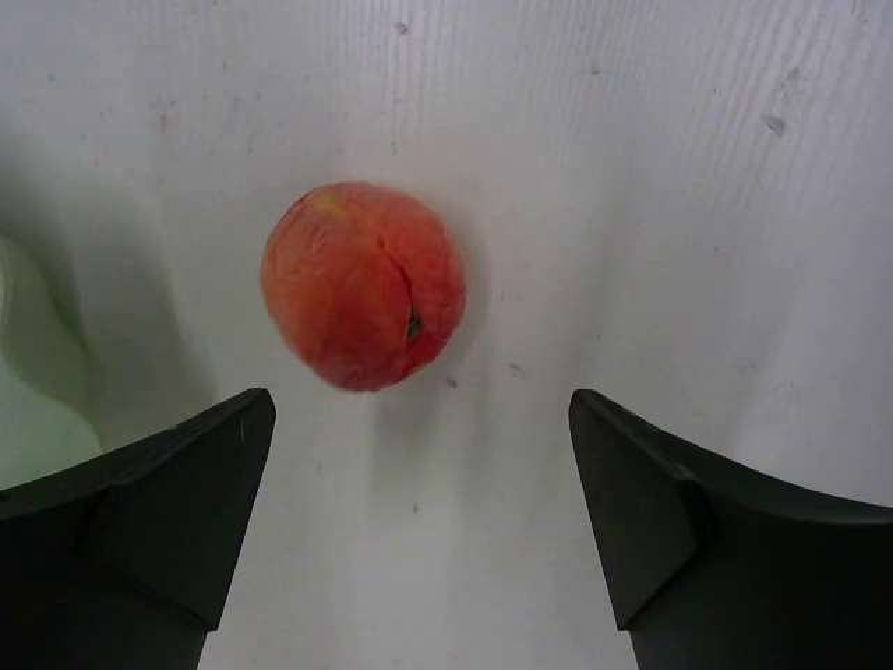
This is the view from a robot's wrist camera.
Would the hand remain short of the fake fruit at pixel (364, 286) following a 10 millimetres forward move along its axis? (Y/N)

Y

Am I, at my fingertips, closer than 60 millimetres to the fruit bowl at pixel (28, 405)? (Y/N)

N

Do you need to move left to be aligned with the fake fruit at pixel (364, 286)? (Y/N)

Y

